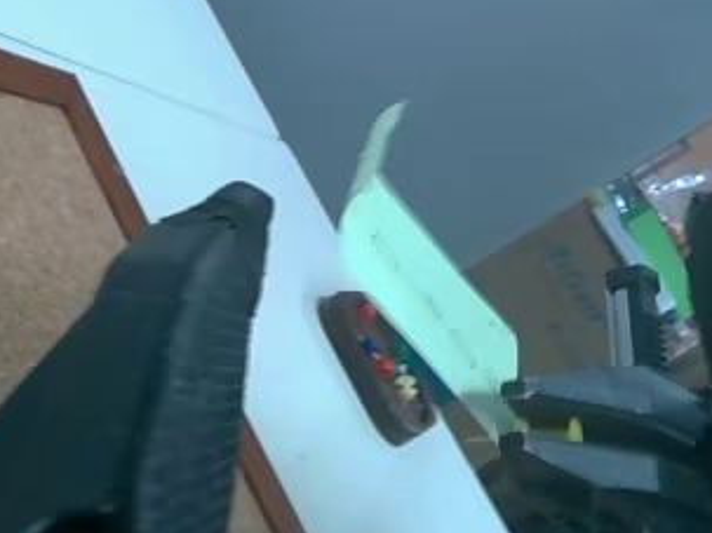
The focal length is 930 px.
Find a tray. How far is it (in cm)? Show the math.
Pixel: (377, 379)
Opposite edges: (342, 293), (417, 434)
Size in pixels = √((417 - 342)² + (434 - 293)²) = 160 px
Real size ≈ 8.9 cm
Distance from the camera = focal length · real size / size in pixels = 930 · 8.9 / 160 = 51.7 cm
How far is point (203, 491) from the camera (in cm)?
7.5
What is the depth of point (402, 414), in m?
0.512
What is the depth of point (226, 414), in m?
0.083
